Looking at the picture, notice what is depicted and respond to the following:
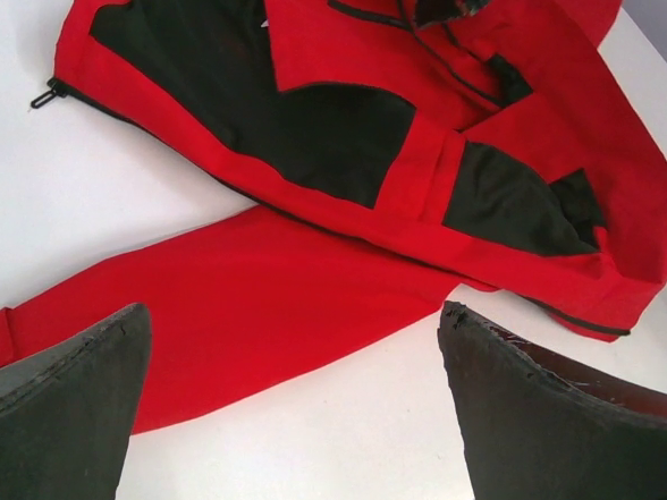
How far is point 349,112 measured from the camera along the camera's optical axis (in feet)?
1.550

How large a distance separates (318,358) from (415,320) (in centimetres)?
9.8

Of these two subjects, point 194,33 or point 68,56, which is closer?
point 68,56

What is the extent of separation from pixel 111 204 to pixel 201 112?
0.115 meters

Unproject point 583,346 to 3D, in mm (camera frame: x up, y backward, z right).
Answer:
(-95, -491, 244)

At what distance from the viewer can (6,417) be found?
0.234ft

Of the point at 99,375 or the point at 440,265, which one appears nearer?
the point at 99,375

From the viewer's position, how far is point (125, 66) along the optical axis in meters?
0.418

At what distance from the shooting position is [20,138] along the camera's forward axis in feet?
1.376

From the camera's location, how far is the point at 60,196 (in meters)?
0.406

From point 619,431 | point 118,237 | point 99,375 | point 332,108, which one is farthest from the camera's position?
point 332,108

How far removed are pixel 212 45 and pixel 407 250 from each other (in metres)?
0.278

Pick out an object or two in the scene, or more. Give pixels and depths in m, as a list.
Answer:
- sleeve (247, 288): 0.393 m

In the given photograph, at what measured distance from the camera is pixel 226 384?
366mm

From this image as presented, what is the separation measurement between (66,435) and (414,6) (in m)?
0.571

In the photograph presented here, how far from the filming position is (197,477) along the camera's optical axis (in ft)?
1.135

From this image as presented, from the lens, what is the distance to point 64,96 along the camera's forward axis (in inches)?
17.64

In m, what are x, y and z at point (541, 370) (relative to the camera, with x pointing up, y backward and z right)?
(-0.023, -0.094, 0.039)
